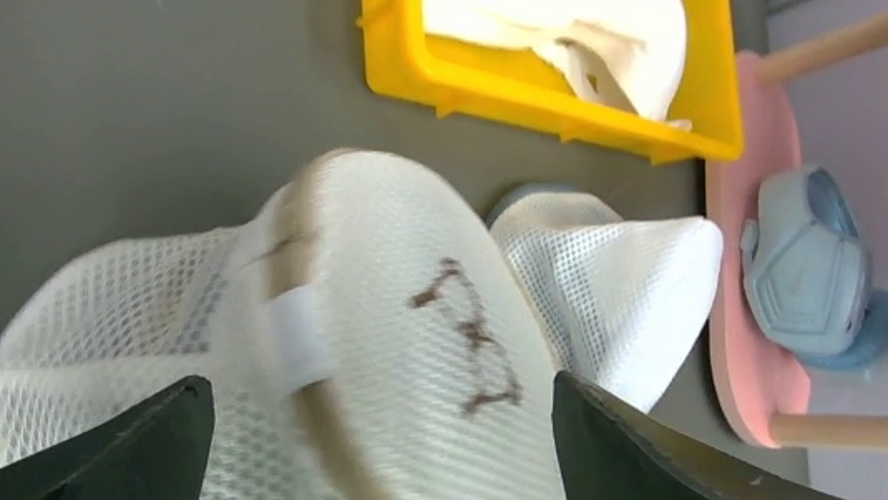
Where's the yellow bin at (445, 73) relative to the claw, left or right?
right

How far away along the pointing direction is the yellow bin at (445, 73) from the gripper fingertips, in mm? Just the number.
241

